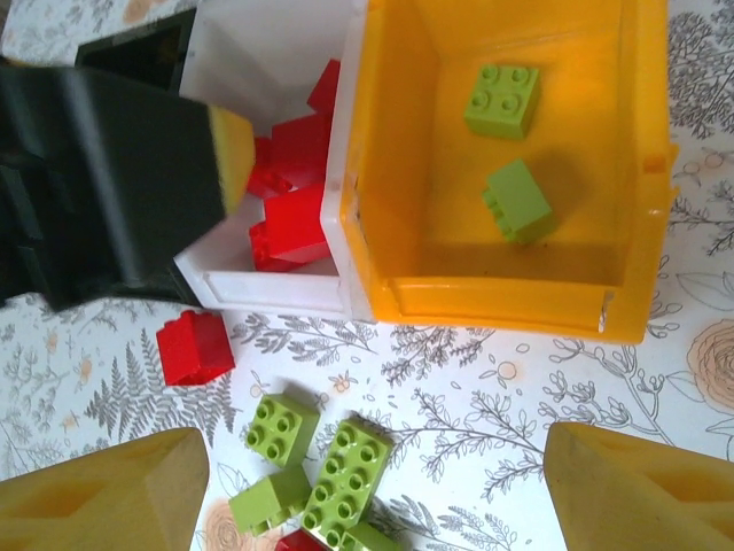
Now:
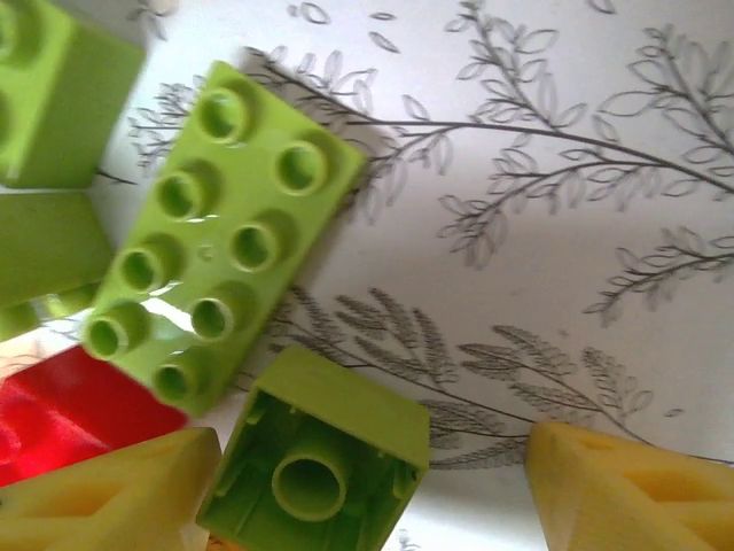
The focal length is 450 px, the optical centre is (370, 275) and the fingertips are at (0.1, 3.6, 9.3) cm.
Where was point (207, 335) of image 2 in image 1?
[343, 517]
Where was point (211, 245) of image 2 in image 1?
[343, 482]
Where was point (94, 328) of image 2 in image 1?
[305, 518]
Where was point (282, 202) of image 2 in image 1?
[363, 465]
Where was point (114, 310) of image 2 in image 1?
[312, 510]
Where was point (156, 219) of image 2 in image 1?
[325, 475]
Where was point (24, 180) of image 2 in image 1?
[287, 465]
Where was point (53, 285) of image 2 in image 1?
[294, 501]
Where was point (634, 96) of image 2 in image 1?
[474, 414]
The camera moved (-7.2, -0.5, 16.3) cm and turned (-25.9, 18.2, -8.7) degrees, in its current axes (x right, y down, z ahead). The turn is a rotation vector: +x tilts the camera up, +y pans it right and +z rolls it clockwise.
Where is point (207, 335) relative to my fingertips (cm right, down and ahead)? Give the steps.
In image 1: (343, 517)
Lens distortion: small
With the camera's turn undone = (343, 517) rotated by (25.9, -18.2, 8.7) degrees = (182, 285)
Shift in y = 285 − 335 = -50 px
Pixels from centre = 285 − 275 = 10 px
Depth = (focal length × move down − pixels from centre × move ahead) ÷ shift = (450 × (-0.5) − 10 × 16.3) ÷ (-50) = (-225 − 163) ÷ (-50) = -388 ÷ (-50) = 7.8 cm
Right of the camera = (x − centre x) × depth ÷ focal length = (207 − 370) × 7.8 ÷ 450 = -2.8 cm
Down from the camera = (y − centre y) × depth ÷ focal length = (335 − 275) × 7.8 ÷ 450 = 1.0 cm
Offset = (right, down, depth) − fingertips = (-2.8, 1.0, 7.8) − (0.1, 3.6, 9.3) = (-2.9, -2.6, -1.5) cm
Between the fingers? no
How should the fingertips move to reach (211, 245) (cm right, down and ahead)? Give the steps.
In image 1: (343, 482)
Lens distortion: small, but there's too little parallax to triangulate reliably
Depth ≈ 8.3 cm
Right of the camera = (x − centre x) × depth ÷ focal length = (211 − 370) × 8.3 ÷ 450 = -2.9 cm
Down from the camera = (y − centre y) × depth ÷ focal length = (245 − 275) × 8.3 ÷ 450 = -0.6 cm
Offset = (right, down, depth) − fingertips = (-2.9, -0.6, 8.3) − (0.1, 3.6, 9.3) = (-3.0, -4.2, -1.0) cm
Between the fingers? no
